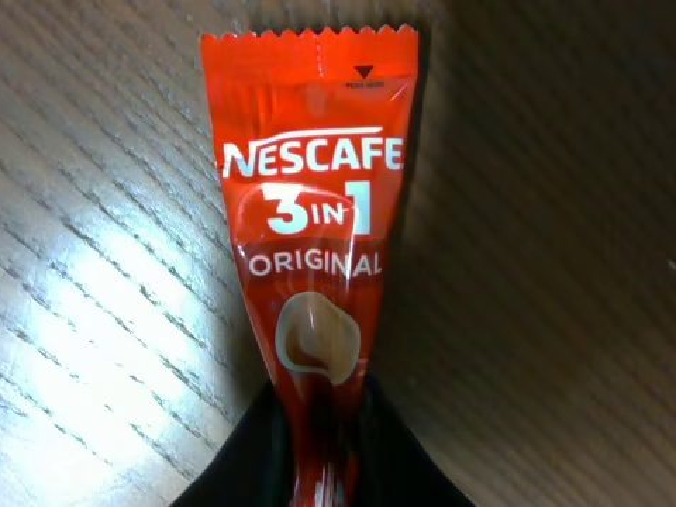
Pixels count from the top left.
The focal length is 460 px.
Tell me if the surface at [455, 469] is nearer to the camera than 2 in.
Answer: No.
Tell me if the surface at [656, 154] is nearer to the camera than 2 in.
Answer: No.
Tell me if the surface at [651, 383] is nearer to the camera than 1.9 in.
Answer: No.
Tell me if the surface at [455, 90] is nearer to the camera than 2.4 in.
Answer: No.
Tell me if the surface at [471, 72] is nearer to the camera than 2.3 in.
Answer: No.
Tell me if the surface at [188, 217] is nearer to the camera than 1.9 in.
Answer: No.
